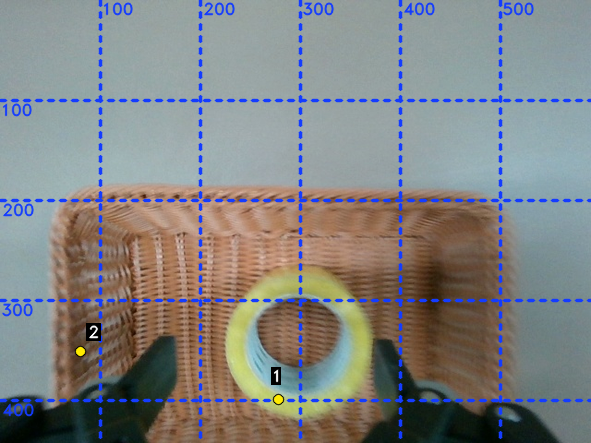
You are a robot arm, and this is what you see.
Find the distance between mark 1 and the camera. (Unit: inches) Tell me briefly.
Mark 1 appears at a camera distance of 11.0 inches.
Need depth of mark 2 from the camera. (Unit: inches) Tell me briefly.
In camera coordinates, mark 2 has a depth of 11.0 inches.
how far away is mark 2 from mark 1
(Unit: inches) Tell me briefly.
A string stretched from mark 1 to mark 2 would measure 6.4 inches.
